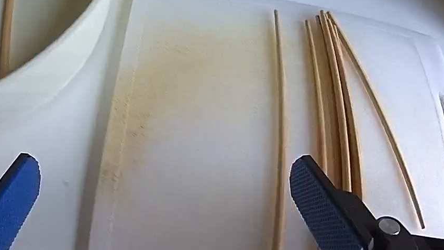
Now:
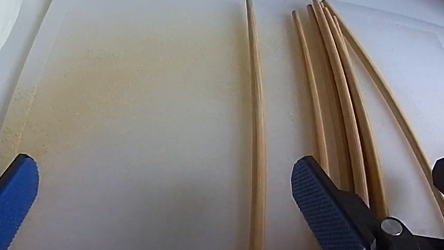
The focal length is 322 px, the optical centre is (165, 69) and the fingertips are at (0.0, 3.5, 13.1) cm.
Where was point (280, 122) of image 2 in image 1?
[296, 122]
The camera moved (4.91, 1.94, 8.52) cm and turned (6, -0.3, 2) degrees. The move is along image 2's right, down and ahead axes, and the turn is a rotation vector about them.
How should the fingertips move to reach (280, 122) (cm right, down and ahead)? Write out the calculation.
Match in image 1: (296, 122)
Lens distortion: too large to triangulate
Depth by eye ≈ 16.2 cm
Right of the camera ≈ 6.1 cm
Down from the camera ≈ 2.8 cm
Offset = (right, down, depth) - fingertips = (6.1, 2.8, 16.2) - (0.0, 3.5, 13.1) = (6.1, -0.7, 3.1) cm
If I closed now, would that point be between the fingertips? no
